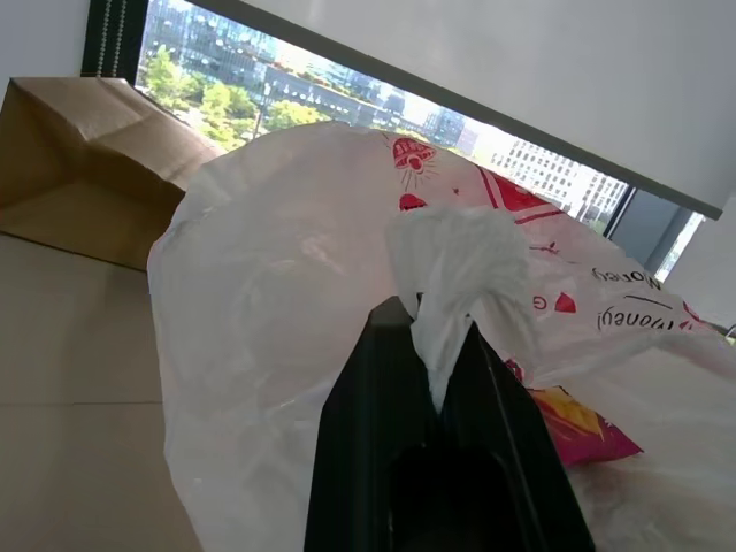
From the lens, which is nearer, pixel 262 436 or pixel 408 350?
pixel 408 350

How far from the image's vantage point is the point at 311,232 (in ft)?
0.469

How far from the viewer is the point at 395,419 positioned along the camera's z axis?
6.1 centimetres

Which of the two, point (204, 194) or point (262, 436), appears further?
point (204, 194)

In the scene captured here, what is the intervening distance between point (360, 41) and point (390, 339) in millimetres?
662

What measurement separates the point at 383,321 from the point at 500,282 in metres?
0.026

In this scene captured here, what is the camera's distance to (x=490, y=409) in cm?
6.3

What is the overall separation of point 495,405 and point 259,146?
0.153m

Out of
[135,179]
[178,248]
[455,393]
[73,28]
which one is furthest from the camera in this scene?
[73,28]

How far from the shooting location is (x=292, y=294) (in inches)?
4.84

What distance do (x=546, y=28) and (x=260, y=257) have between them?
0.750 m

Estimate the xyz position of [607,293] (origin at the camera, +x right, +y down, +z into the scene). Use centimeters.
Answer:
(8.0, 0.6, 15.2)

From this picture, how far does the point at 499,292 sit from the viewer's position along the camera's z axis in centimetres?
8.5

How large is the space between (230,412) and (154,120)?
382 mm

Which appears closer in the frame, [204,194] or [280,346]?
[280,346]

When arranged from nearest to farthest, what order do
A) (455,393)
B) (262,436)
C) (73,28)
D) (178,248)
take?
(455,393), (262,436), (178,248), (73,28)

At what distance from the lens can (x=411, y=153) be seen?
0.188 meters

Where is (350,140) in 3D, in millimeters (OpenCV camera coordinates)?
(-7, -54, 181)

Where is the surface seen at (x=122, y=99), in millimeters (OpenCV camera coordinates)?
(-212, -155, 397)

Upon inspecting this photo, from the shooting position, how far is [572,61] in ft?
2.423

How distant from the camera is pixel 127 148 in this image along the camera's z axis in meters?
0.324

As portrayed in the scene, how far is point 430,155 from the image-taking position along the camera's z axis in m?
0.192

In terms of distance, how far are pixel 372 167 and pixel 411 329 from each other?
0.115m
